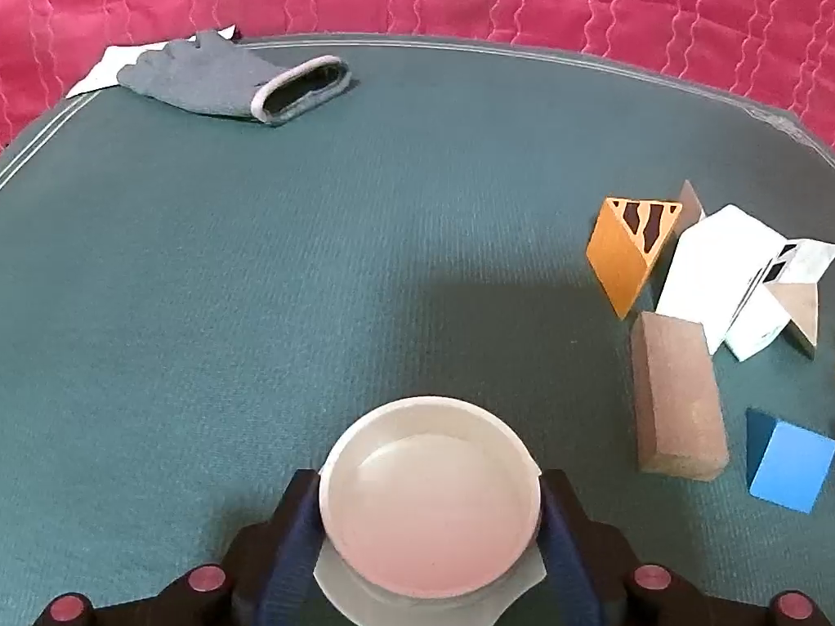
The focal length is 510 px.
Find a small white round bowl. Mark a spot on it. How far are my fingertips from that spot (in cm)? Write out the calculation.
Where the fingertips would meet: at (430, 479), depth ≈ 13.1 cm
Small white round bowl: at (428, 488), depth ≈ 11.1 cm
Forward = object depth - fingertip depth = 11.1 - 13.1 = -2.0 cm
Right of the fingertips ≈ 0.0 cm
Down from the fingertips ≈ -0.3 cm
Total distance = √(forward² + right² + down²) = √((-2.0)² + 0.0² + (-0.3)²) = 2.0 cm
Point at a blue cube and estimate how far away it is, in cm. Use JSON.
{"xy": [791, 458], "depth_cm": 13.4}
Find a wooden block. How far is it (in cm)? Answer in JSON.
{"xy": [677, 400], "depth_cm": 14.6}
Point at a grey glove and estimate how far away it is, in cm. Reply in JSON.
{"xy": [206, 74], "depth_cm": 28.2}
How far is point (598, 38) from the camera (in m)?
0.419
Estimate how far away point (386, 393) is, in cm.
15.5
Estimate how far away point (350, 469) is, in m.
0.113
